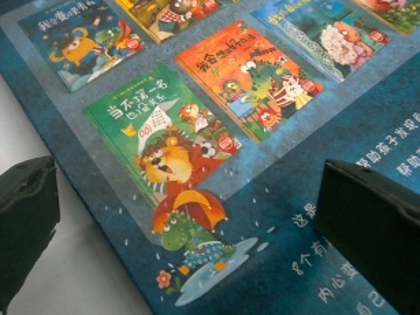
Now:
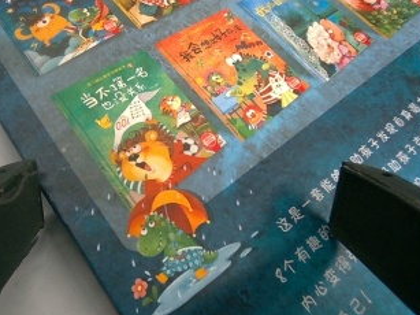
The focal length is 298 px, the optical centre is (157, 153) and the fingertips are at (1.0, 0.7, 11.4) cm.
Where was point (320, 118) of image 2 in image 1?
[335, 118]
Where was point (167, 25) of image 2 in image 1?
[184, 39]
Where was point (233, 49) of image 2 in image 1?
[247, 57]
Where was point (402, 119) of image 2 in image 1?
out of view
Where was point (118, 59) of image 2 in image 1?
[140, 73]
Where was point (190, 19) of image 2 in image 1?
[206, 32]
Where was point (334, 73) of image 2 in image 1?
[349, 73]
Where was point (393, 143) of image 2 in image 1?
[413, 139]
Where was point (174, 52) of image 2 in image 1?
[191, 64]
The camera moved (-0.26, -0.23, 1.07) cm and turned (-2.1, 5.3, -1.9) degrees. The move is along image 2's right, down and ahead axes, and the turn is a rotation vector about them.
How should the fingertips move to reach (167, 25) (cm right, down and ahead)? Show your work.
Match in image 1: (184, 39)
Lens distortion: small
Corrected for the turn = (184, 39) rotated by (2.1, -5.3, 1.9) degrees = (161, 27)
Disparity in x = 161 − 167 = -6 px, too small to triangulate
Depth by eye ≈ 12.5 cm
Right of the camera = (x − centre x) × depth ÷ focal length = (167 − 157) × 12.5 ÷ 298 = 0.4 cm
Down from the camera = (y − centre y) × depth ÷ focal length = (25 − 153) × 12.5 ÷ 298 = -5.4 cm
From the fingertips = (right, down, depth) − fingertips = (0.4, -5.4, 12.5) − (1.0, 0.7, 11.4) = (-0.6, -6.1, 1.1) cm
Between the fingers? no
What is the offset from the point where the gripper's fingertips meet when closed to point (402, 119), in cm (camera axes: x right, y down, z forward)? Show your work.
Match in image 1: out of view, so can't triangulate
Depth by eye ≈ 10.9 cm
Right of the camera = (x − centre x) × depth ÷ focal length = (402 − 157) × 10.9 ÷ 298 = 9.0 cm
Down from the camera = (y − centre y) × depth ÷ focal length = (119 − 153) × 10.9 ÷ 298 = -1.2 cm
From the fingertips = (right, down, depth) − fingertips = (9.0, -1.2, 10.9) − (1.0, 0.7, 11.4) = (8.0, -1.9, -0.5) cm
Between the fingers? no
